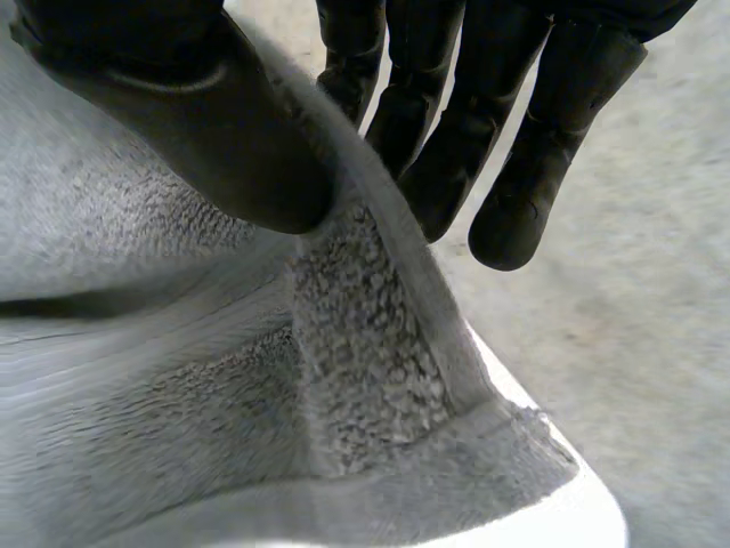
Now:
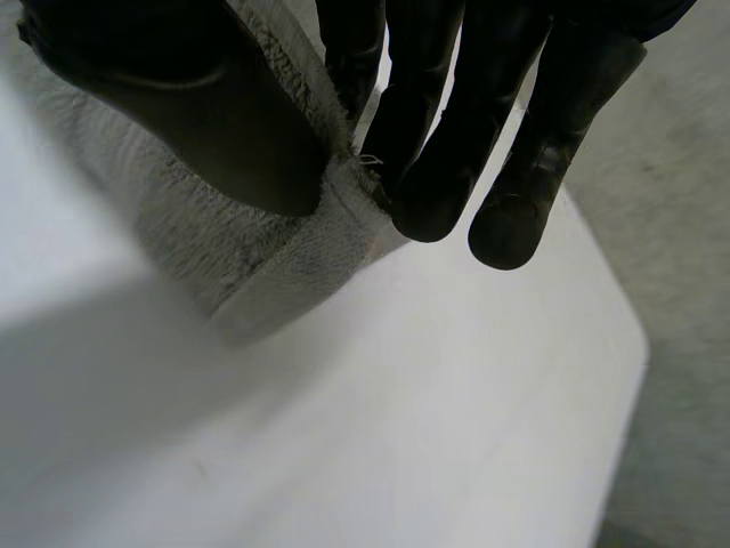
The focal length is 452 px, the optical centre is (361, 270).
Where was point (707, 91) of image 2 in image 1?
[597, 269]
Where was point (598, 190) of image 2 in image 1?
[529, 361]
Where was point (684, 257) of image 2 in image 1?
[628, 420]
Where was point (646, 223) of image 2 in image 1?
[582, 389]
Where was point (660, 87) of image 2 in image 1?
[557, 267]
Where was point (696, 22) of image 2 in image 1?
[568, 214]
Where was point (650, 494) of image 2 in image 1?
out of view
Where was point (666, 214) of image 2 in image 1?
[598, 379]
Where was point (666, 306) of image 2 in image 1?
[627, 470]
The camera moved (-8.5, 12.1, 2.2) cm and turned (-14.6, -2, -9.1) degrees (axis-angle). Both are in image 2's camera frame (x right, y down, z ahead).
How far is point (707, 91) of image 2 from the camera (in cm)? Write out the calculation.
Match in image 1: (597, 269)
Lens distortion: small
Without the rotation = (597, 269) rotated by (14.6, 2, 9.1) degrees = (630, 192)
Disparity in y = 192 - 91 = 101 px
Pixels from centre = 192 - 270 = -78 px
Depth = (focal length * move down - pixels from centre * move ahead) / disparity = (452 * 12.1 - (-78) * 2.2) / 101 = (5469.2 - (-171.6)) / 101 = 5640.8 / 101 = 55.8 cm
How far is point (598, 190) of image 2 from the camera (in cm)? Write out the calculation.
Match in image 1: (529, 361)
Lens distortion: small
Without the rotation = (529, 361) rotated by (14.6, 2, 9.1) degrees = (535, 272)
Disparity in y = 272 - 190 = 82 px
Pixels from centre = 272 - 270 = 2 px
Depth = (focal length * move down - pixels from centre * move ahead) / disparity = (452 * 12.1 - 2 * 2.2) / 82 = (5469.2 - 4.4) / 82 = 5464.8 / 82 = 66.6 cm
